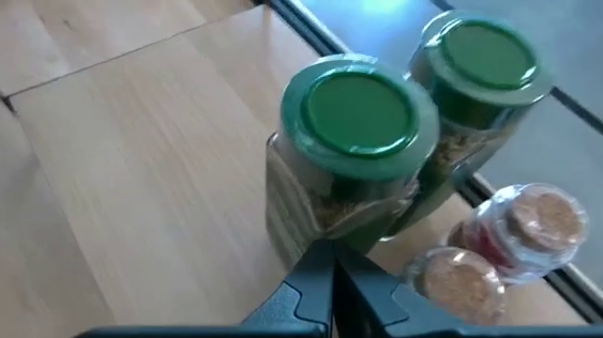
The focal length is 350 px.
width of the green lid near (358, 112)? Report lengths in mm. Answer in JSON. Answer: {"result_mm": 31}
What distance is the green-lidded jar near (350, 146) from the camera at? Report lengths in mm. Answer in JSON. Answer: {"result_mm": 92}
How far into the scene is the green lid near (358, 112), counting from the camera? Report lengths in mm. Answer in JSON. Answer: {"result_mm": 97}
